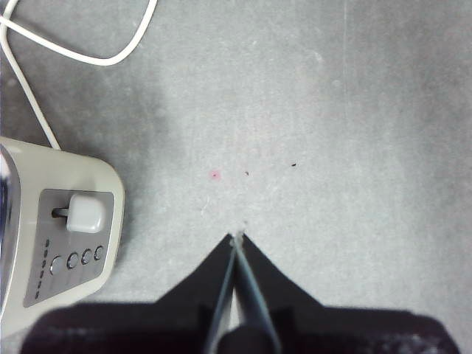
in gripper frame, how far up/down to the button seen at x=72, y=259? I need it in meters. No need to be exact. 0.09 m down
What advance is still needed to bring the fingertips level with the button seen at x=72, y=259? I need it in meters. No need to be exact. about 0.11 m
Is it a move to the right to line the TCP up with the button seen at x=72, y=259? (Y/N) N
